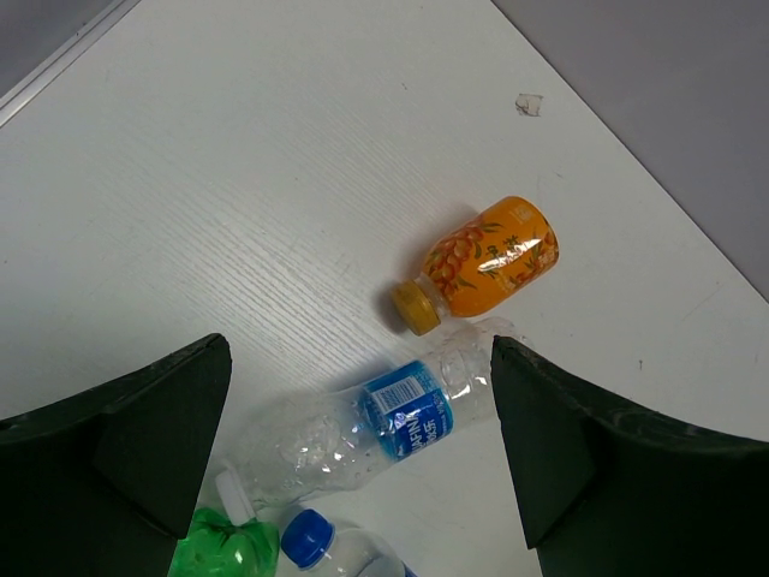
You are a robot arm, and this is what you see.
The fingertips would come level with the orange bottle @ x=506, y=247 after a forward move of 0.15 m.
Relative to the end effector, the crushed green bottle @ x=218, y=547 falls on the left.
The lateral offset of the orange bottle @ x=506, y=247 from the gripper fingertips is 0.09 m to the right.
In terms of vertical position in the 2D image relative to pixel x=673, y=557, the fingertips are further up.
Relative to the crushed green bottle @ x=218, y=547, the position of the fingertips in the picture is higher.
